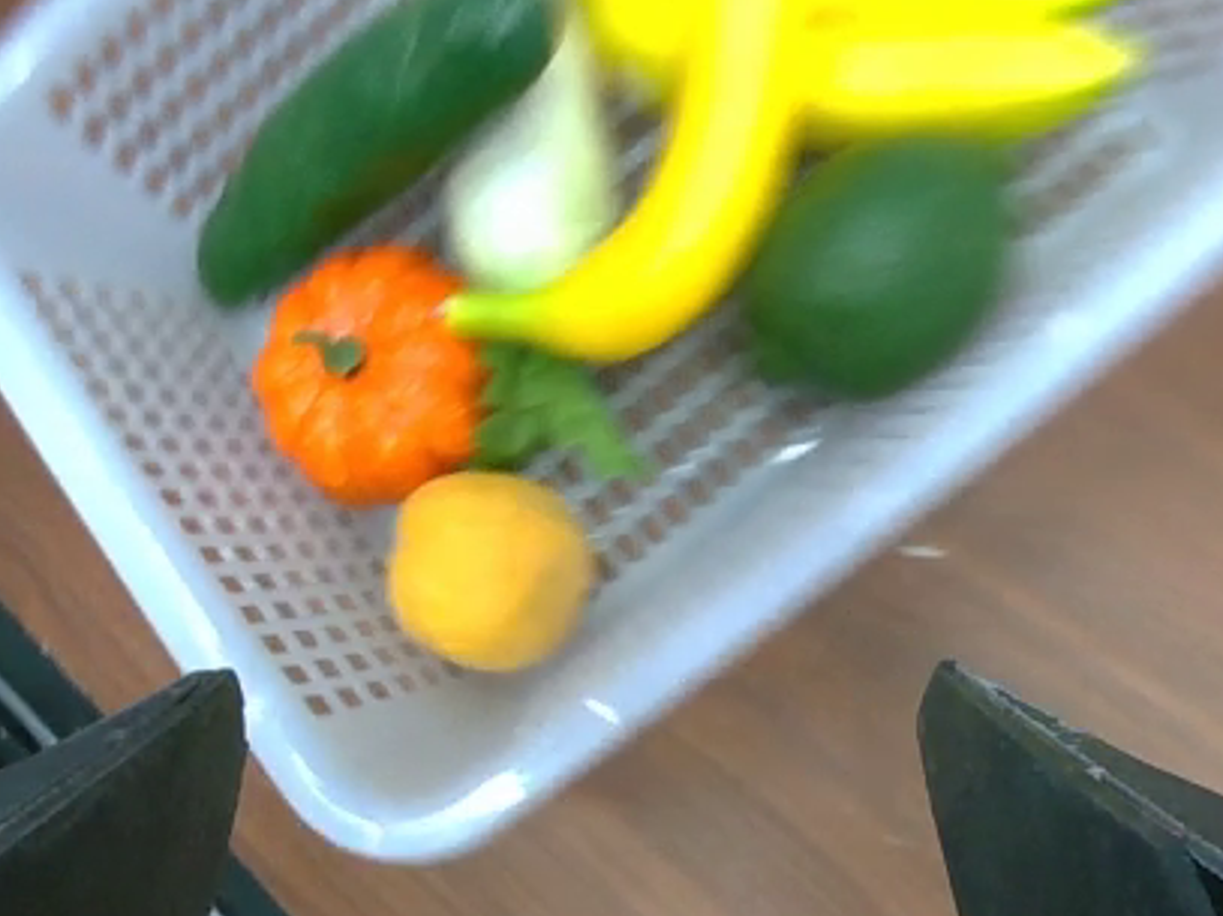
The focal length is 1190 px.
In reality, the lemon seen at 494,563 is 0.06 m wide.
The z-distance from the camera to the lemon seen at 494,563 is 0.33 m.
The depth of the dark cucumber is 0.31 m.
